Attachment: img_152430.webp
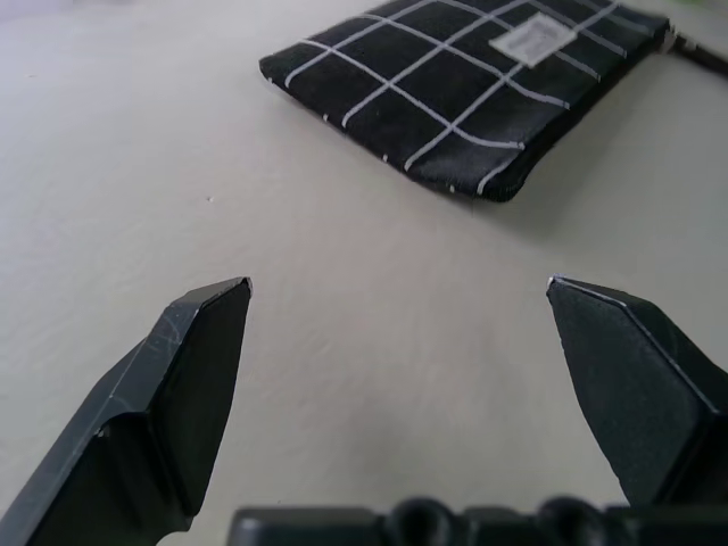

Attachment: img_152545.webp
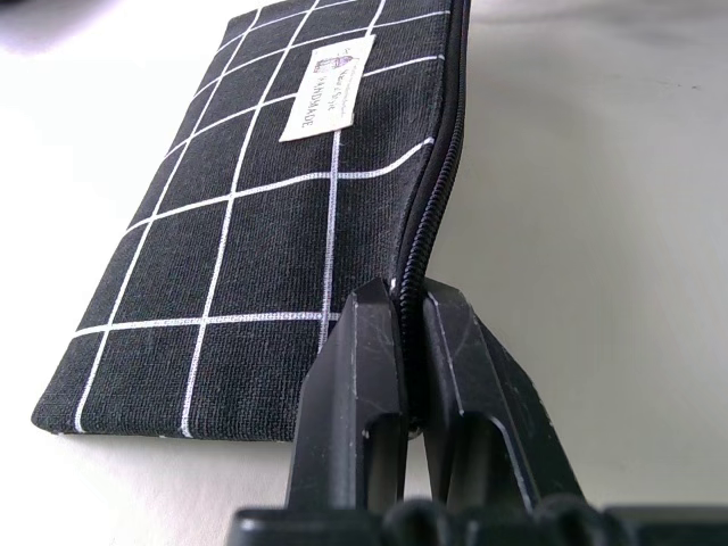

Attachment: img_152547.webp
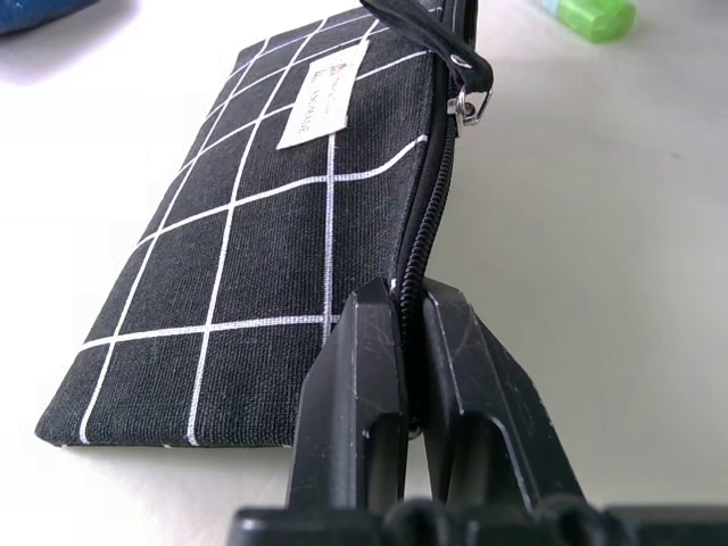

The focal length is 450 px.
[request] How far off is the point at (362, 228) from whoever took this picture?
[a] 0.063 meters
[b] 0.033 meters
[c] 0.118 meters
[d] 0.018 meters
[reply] c
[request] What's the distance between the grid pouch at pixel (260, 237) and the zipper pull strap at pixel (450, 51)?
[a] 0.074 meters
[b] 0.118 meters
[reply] a
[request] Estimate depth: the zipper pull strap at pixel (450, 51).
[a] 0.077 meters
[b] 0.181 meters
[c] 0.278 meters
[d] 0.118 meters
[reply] d
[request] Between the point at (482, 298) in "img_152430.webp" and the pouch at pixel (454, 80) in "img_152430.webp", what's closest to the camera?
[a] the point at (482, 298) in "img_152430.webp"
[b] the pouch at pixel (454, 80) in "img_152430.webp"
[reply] a
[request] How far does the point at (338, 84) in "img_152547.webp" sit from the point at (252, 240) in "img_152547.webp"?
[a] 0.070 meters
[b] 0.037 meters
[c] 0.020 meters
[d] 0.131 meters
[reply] a
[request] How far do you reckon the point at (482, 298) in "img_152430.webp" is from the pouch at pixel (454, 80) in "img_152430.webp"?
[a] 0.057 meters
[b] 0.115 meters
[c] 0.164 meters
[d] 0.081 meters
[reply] b
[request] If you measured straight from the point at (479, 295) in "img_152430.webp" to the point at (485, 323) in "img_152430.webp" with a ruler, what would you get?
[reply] 0.012 meters
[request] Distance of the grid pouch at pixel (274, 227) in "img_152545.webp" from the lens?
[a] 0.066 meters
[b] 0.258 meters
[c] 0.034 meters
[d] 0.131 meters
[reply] d
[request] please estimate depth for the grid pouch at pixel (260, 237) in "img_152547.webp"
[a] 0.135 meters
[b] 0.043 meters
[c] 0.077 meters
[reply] a
